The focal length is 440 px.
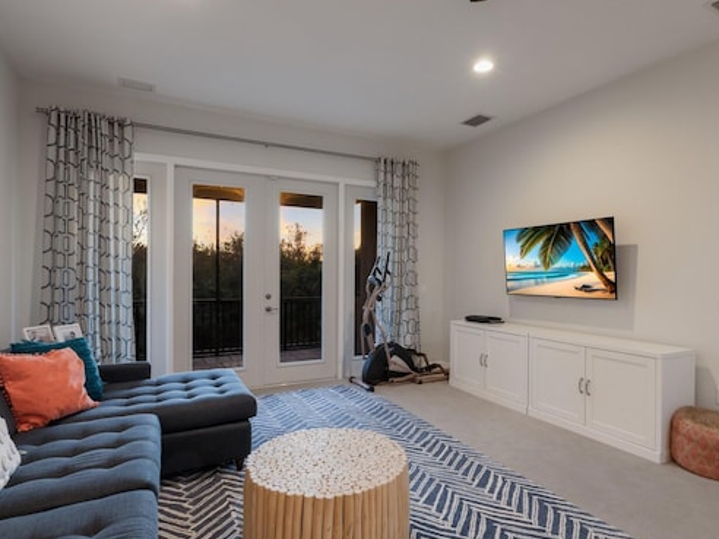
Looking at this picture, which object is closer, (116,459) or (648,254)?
(116,459)

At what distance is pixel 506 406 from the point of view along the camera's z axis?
13.4 ft

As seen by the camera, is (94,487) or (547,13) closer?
(94,487)

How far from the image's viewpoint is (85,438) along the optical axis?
2.14 meters

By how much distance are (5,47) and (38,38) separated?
1.14ft

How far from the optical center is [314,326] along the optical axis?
5123mm

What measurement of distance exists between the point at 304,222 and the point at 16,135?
2.63 metres

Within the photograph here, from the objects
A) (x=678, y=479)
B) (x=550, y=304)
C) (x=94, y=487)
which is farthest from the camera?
(x=550, y=304)

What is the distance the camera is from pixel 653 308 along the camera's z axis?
3353 millimetres

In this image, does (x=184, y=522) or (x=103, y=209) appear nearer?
(x=184, y=522)

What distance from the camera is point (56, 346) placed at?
2.79 metres

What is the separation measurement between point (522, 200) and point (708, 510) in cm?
310

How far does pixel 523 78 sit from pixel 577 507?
10.5ft

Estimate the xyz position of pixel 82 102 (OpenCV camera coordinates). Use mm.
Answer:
(-2463, -1485, 4007)

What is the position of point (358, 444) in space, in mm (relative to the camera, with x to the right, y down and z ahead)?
(0, 854, 2118)

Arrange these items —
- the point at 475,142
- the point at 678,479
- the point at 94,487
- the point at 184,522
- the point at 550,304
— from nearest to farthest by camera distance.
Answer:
the point at 94,487
the point at 184,522
the point at 678,479
the point at 550,304
the point at 475,142

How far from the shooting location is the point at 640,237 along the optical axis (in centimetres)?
347

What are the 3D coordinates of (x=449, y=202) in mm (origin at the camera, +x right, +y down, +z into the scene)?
(1190, -882, 5715)

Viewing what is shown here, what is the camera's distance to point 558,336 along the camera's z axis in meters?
3.68

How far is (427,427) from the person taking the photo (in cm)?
354

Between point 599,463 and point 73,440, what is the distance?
3097 millimetres

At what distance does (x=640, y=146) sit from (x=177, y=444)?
4.02m

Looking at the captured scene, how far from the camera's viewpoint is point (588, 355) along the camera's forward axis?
11.0 feet
